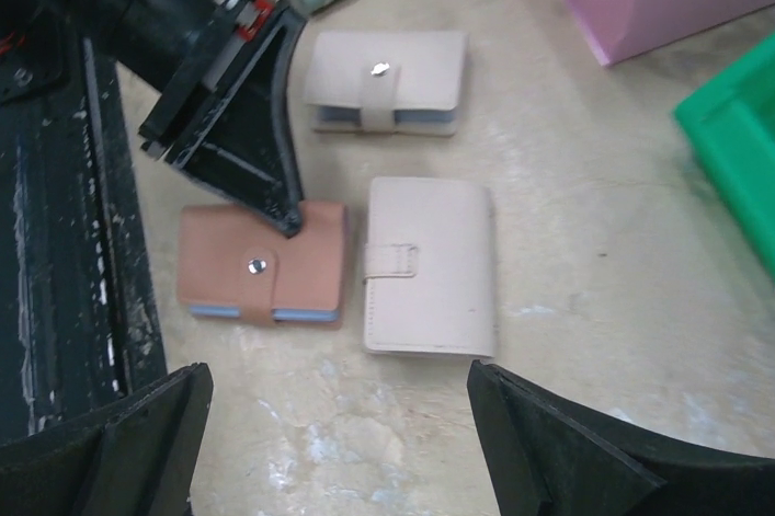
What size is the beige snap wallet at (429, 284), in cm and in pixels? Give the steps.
Physical size ≈ 10.5 cm
Opposite edges: (429, 179), (429, 355)
Size in pixels = 355 - 179 = 176 px
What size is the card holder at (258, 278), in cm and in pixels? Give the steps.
Physical size ≈ 10.8 cm
Opposite edges: (177, 260), (345, 265)
Size in pixels = √((345 - 177)² + (265 - 260)²) = 168 px
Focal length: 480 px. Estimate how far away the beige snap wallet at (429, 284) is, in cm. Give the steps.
Depth = focal length × physical size / size in pixels = 480 × 10.5 / 176 = 28.6 cm
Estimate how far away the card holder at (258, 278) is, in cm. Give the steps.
Depth = focal length × physical size / size in pixels = 480 × 10.8 / 168 = 30.9 cm
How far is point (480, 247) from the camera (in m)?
0.28
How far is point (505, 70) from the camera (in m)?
0.34
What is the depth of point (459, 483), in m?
0.26
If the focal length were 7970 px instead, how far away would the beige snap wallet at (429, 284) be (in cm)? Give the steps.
Depth = focal length × physical size / size in pixels = 7970 × 10.5 / 176 = 475.5 cm
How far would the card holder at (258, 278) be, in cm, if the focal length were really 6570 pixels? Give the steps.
Depth = focal length × physical size / size in pixels = 6570 × 10.8 / 168 = 422.4 cm
